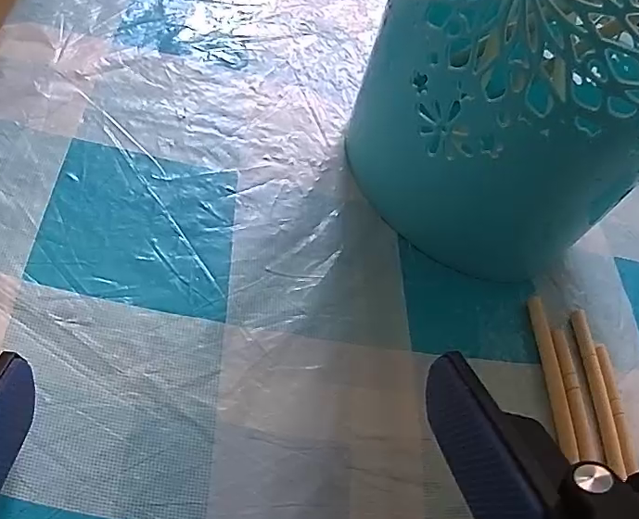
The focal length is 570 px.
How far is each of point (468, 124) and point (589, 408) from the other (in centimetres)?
10.2

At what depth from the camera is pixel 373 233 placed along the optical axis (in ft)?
0.620

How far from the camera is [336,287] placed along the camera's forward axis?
17.0cm

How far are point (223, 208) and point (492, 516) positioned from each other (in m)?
0.120

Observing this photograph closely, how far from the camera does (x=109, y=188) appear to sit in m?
0.161

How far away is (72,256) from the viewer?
14.4cm

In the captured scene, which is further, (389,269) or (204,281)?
(389,269)

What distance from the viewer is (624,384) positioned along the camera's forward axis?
18.7 cm

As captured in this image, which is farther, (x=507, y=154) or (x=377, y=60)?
(x=377, y=60)

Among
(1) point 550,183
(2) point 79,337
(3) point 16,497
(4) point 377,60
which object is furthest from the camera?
(4) point 377,60

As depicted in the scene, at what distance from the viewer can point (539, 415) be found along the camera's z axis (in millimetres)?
167

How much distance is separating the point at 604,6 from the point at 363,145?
0.329 ft

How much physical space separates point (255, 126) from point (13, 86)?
0.088 metres

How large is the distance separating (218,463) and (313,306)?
0.180ft

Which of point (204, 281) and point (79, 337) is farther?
point (204, 281)

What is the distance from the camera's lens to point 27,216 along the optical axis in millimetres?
145

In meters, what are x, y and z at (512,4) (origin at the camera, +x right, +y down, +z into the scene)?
(0.049, -0.060, 0.124)

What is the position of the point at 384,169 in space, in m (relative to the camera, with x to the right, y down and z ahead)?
(0.022, -0.029, 0.186)

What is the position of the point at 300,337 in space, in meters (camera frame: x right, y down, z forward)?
(-0.005, 0.021, 0.155)

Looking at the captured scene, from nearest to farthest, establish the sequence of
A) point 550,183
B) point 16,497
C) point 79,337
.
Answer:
1. point 16,497
2. point 79,337
3. point 550,183

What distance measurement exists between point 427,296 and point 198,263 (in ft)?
0.240

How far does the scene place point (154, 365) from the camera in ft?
0.445

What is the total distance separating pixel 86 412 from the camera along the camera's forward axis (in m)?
0.122
